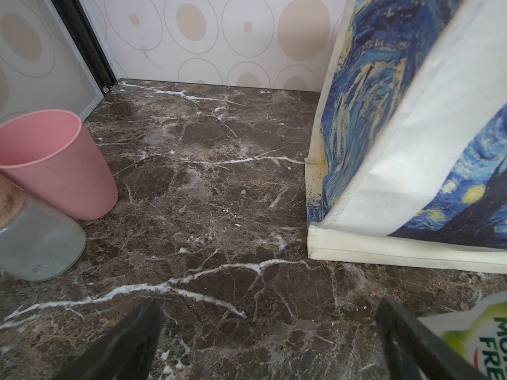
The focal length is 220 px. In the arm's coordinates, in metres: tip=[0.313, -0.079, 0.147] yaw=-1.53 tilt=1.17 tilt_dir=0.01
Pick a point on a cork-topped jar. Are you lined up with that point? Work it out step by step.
Cork-topped jar: pixel (27, 239)
Going straight down, the gripper lands at: (257, 347)
Gap right in the image ≈ -0.209 m
Gap up in the image ≈ 0.069 m
Image right, in the arm's axes = (cos(yaw), sin(yaw)) = (cos(-1.53), sin(-1.53)) = (0.041, -0.999)
Image up, in the arm's axes = (-sin(yaw), cos(yaw)) = (0.999, 0.041)
Move = gap right * image right + gap up * image up = -0.209 * (0.041, -0.999) + 0.069 * (0.999, 0.041) = (0.060, 0.212) m
Target = tip + move = (0.313, -0.079) + (0.060, 0.212) = (0.373, 0.133) m
Length of the move = sqrt(0.060^2 + 0.212^2) = 0.220 m
Lined up (within 0.02 m)? 0.220 >= 0.02, so no
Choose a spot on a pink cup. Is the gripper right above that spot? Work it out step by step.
Pink cup: pixel (40, 149)
Going straight down, the gripper lands at: (257, 347)
Gap right in the image ≈ -0.241 m
Gap up in the image ≈ 0.156 m
Image right, in the arm's axes = (cos(yaw), sin(yaw)) = (cos(-1.53), sin(-1.53)) = (0.041, -0.999)
Image up, in the arm's axes = (-sin(yaw), cos(yaw)) = (0.999, 0.041)
Move = gap right * image right + gap up * image up = -0.241 * (0.041, -0.999) + 0.156 * (0.999, 0.041) = (0.146, 0.247) m
Target = tip + move = (0.313, -0.079) + (0.146, 0.247) = (0.459, 0.168) m
Length of the move = sqrt(0.146^2 + 0.247^2) = 0.287 m
Lined up (within 0.02 m)? 0.287 >= 0.02, so no
